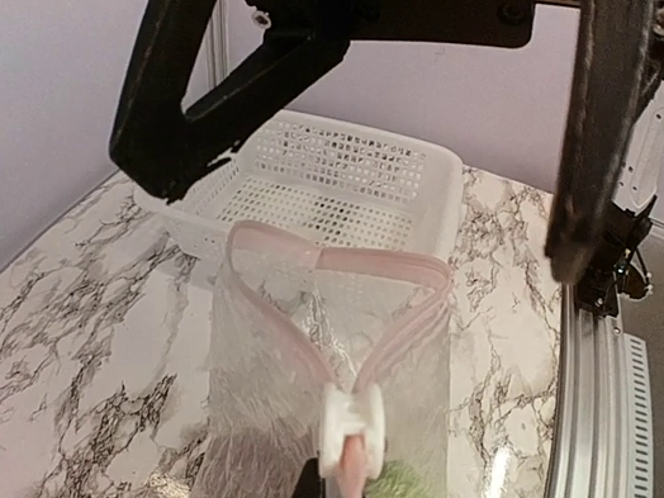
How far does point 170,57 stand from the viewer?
0.063 meters

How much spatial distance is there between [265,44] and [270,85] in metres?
0.019

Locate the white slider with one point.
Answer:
[351,425]

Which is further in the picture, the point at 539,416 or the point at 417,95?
the point at 417,95

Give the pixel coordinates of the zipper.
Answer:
(342, 254)

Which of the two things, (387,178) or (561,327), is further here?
(387,178)

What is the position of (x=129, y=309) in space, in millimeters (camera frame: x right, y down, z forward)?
(-233, 70, 452)

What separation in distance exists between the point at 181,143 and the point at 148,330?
1.363 ft

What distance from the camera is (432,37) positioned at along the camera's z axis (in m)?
0.108

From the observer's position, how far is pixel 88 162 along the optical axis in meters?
0.607

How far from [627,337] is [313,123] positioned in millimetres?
526

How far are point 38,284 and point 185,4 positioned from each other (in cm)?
54.2

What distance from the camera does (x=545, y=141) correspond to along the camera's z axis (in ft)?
2.254

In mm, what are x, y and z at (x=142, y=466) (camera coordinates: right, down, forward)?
(-170, 196, 326)

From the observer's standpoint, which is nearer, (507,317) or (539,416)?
(539,416)

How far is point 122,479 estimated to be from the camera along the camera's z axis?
0.313m

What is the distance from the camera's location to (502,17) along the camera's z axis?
95 millimetres

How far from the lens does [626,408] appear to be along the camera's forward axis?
0.390 meters

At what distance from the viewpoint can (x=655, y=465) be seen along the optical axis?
33.6 cm
